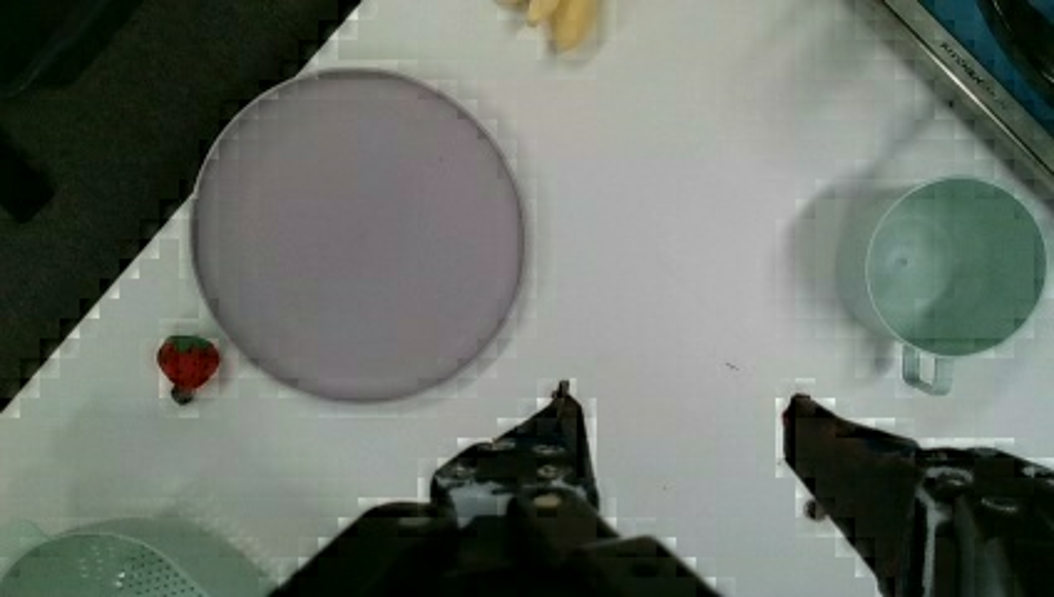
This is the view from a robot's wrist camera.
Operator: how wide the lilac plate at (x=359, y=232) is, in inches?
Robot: The lilac plate at (x=359, y=232): about 9 inches.
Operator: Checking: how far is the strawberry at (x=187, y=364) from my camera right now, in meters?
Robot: The camera is 0.52 meters from the strawberry at (x=187, y=364).
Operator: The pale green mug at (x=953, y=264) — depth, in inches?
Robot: It's roughly 21 inches from the lens.
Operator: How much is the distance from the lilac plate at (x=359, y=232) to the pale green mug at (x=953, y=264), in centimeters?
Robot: ~40 centimeters
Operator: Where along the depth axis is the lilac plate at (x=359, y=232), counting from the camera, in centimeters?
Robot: Looks like 51 centimeters.
